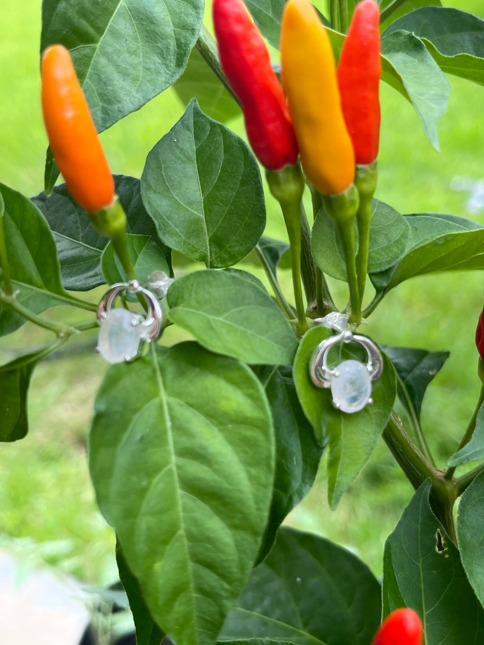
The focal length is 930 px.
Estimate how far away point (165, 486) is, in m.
0.16
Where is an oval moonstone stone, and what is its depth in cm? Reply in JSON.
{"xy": [118, 336], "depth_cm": 17.1}
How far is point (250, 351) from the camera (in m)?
0.17
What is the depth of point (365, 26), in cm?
16.0
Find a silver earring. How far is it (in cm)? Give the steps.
Position in the image: (346, 371)
Endpoints: (331, 313), (358, 411)
Apparent size = √((358 - 331)² + (411 - 313)²) = 102 px
Actual size ≈ 1.9 cm
Distance from the camera = focal length · actual size / apparent size = 930 · 1.9 / 102 = 17.3 cm
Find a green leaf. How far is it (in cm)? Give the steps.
Position in the image: (288, 448)
Endpoints: (264, 556), (288, 367)
Apparent size = √((288 - 264)² + (556 - 367)²) = 191 px
Actual size ≈ 3.7 cm
Distance from the camera = focal length · actual size / apparent size = 930 · 3.7 / 191 = 18.0 cm
